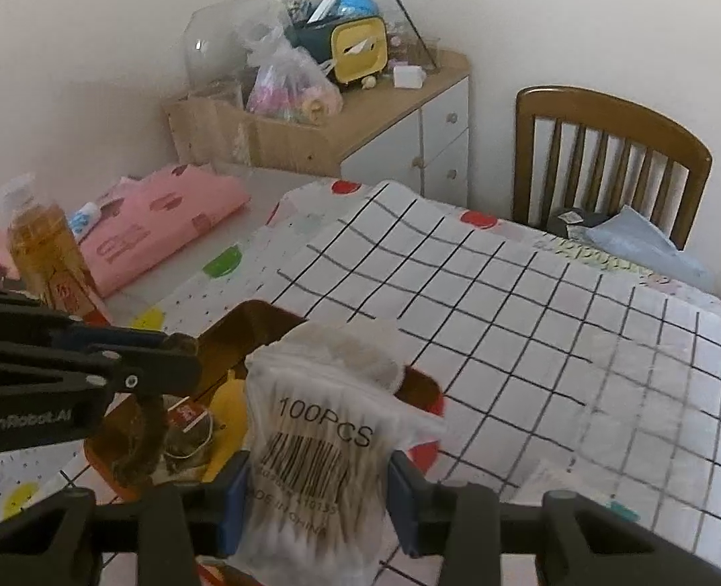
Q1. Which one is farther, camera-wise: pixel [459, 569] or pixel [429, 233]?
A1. pixel [429, 233]

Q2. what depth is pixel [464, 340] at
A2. approximately 42.6 cm

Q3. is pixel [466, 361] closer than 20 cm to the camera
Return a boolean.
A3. false

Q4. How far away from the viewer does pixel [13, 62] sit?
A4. approximately 53.2 cm

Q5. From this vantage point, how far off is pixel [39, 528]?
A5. approximately 6.7 cm

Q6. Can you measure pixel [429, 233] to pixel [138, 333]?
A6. approximately 39.9 cm

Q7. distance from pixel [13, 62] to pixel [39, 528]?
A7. approximately 74.0 cm

